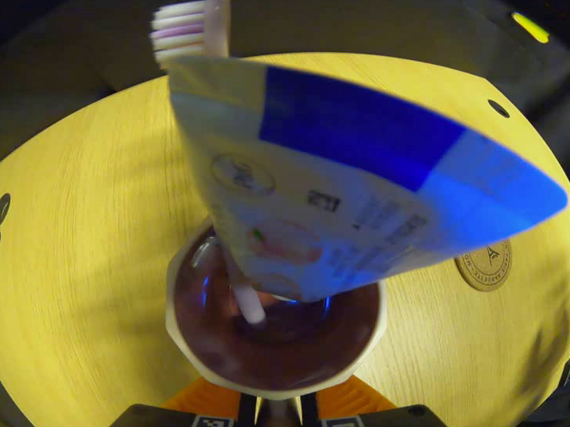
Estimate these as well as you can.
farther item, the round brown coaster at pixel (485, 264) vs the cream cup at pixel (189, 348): The round brown coaster
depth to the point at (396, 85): 11in
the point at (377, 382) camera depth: 6in
